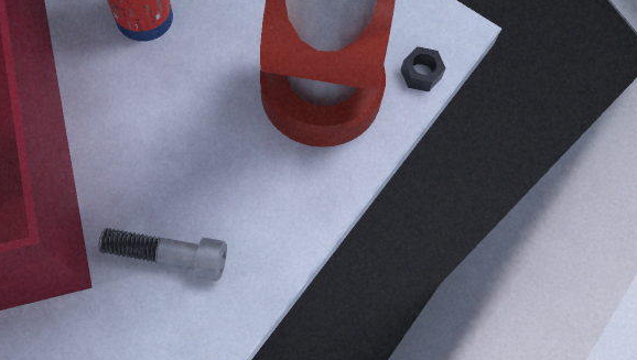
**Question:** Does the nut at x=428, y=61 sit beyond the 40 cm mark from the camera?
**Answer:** yes

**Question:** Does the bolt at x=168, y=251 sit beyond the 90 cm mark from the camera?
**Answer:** no

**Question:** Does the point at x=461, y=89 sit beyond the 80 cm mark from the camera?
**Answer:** yes

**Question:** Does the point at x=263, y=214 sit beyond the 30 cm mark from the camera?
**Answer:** yes

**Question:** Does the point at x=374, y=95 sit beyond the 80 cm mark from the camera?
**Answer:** no

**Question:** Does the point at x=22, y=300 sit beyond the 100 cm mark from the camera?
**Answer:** no

